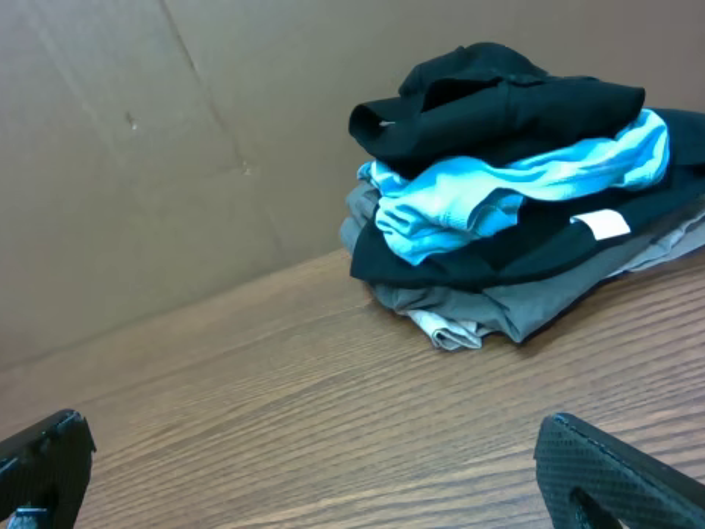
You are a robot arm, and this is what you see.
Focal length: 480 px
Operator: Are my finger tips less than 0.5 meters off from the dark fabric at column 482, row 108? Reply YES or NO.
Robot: YES.
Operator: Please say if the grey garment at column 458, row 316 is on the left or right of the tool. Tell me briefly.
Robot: Right for the grey garment at column 458, row 316.
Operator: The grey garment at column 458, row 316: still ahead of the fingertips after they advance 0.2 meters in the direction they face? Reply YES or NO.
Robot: YES.
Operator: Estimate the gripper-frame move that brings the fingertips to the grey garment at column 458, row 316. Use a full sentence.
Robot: The gripper should go 0.112 meters right, 0.120 meters down and 0.248 meters forward.
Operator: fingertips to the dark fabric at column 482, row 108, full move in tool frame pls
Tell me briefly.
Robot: Move 0.126 meters right, 0.028 meters up and 0.306 meters forward.
